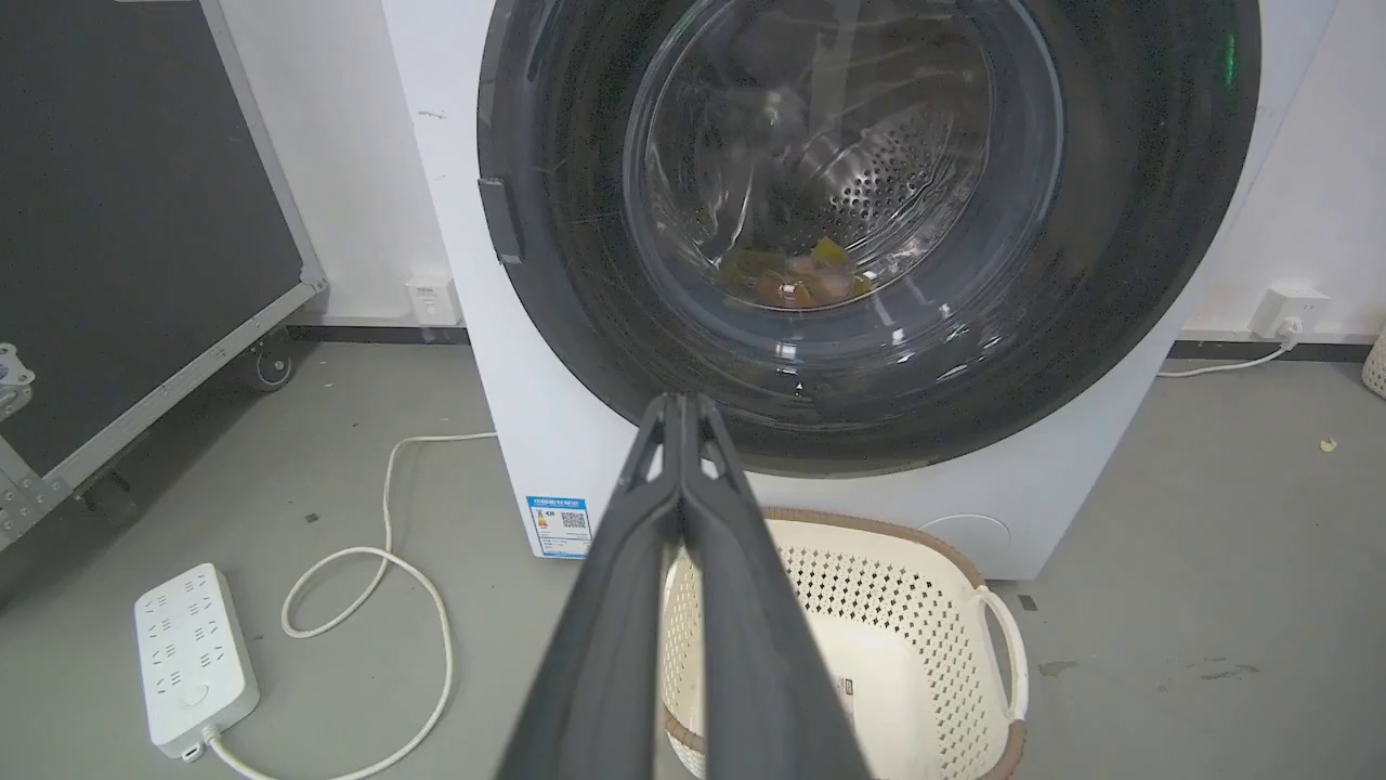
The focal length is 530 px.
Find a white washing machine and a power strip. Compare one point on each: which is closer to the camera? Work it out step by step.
White washing machine: at (845, 212), depth: about 42.5 cm
Power strip: at (195, 662), depth: about 57.0 cm
Compare the depths: 42.5 < 57.0
Answer: white washing machine
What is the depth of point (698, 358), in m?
0.46
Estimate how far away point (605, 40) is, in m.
0.34
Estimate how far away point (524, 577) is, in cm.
68.1
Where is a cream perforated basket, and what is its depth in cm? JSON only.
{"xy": [897, 599], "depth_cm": 57.6}
